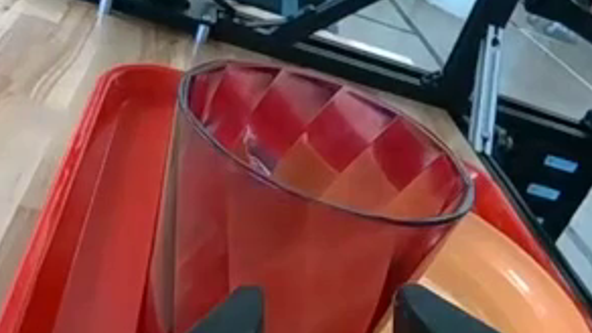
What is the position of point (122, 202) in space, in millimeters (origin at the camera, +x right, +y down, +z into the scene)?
(-110, 23, 412)

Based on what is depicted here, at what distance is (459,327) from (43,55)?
0.543m

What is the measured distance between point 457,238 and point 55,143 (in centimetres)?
29.3

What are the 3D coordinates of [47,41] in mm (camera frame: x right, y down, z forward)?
(-223, -111, 588)

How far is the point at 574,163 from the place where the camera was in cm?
86.7

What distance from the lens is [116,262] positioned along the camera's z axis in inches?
14.12

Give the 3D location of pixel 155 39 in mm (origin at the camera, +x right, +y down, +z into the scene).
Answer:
(-147, -131, 686)

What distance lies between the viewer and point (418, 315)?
3.62 inches

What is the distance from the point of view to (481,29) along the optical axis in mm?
779

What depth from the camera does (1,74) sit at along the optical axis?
1.657ft

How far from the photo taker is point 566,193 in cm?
88.6

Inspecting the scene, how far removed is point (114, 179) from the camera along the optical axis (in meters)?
0.430

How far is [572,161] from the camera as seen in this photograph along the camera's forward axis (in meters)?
0.865

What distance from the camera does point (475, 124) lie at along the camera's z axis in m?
0.764
